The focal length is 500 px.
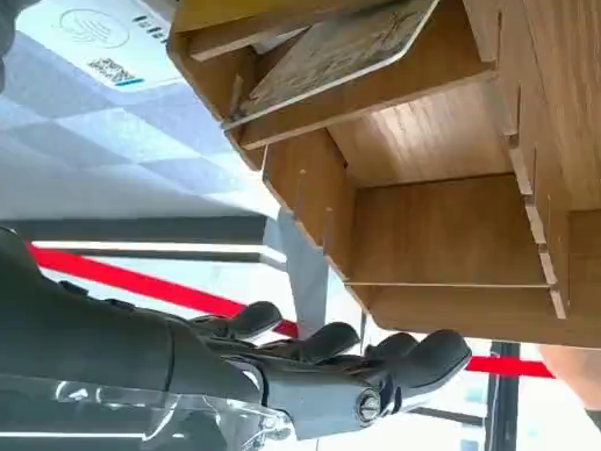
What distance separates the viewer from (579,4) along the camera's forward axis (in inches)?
5.78

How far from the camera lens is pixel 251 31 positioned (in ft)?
0.502

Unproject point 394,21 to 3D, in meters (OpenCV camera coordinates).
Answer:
(0.022, -0.048, 0.115)

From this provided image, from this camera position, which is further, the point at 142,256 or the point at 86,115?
the point at 142,256

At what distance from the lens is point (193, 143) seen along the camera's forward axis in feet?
7.828

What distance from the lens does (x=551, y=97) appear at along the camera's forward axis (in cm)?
17.5

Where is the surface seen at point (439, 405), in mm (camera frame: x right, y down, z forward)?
(896, 1150, 3170)

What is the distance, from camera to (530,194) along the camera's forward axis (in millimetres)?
156

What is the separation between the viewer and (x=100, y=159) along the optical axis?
2773 mm

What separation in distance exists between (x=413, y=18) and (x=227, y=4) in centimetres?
7.4

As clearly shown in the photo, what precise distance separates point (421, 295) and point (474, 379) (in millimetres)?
3189

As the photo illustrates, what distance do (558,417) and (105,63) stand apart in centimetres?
323.6

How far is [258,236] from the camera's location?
10.768 feet

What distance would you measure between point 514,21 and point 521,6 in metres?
0.012

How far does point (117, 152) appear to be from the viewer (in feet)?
8.652

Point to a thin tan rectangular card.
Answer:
(342,51)

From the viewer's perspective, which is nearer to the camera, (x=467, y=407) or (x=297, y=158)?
(x=297, y=158)
